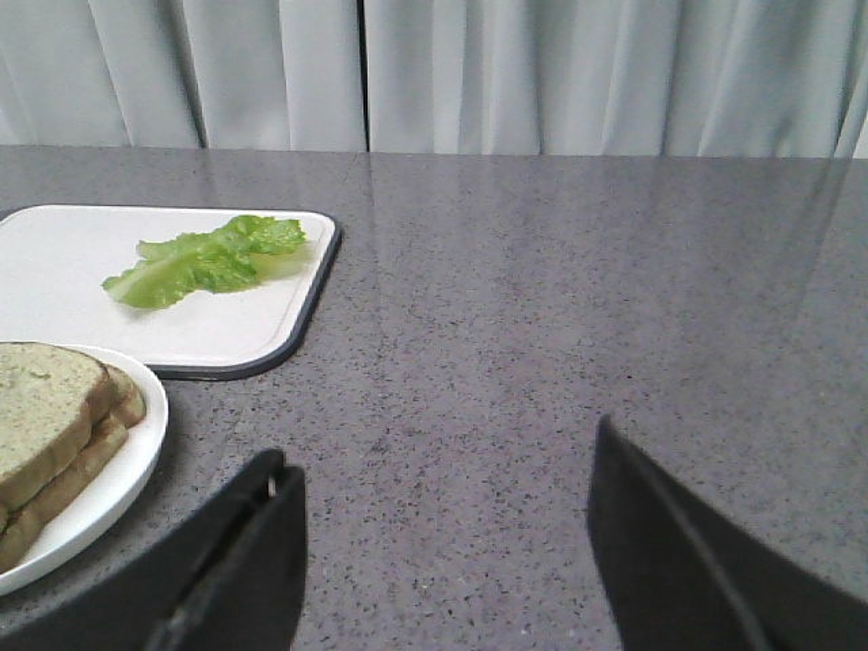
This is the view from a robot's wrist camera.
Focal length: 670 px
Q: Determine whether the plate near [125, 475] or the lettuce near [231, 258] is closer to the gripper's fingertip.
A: The plate.
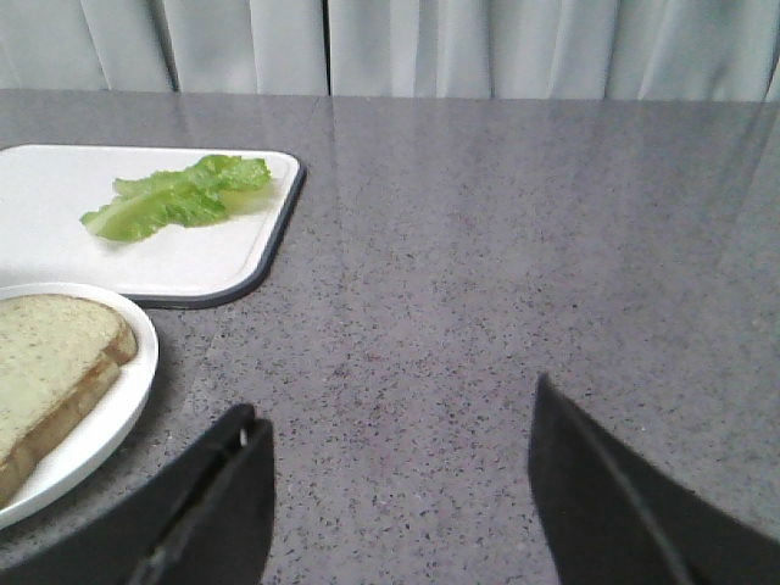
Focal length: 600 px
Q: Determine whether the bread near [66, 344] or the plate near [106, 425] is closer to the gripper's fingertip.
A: The plate.
